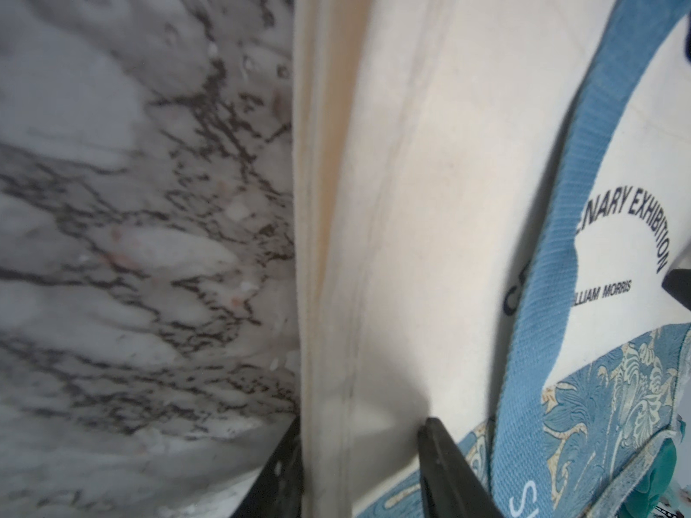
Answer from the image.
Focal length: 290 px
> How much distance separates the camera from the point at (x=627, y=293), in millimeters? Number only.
158
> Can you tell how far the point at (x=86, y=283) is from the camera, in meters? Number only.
0.063
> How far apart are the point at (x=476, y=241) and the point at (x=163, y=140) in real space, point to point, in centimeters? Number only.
7.9
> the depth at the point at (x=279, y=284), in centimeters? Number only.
8.2
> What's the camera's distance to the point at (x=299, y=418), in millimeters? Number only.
89
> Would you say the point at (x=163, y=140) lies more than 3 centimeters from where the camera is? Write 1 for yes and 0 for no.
1
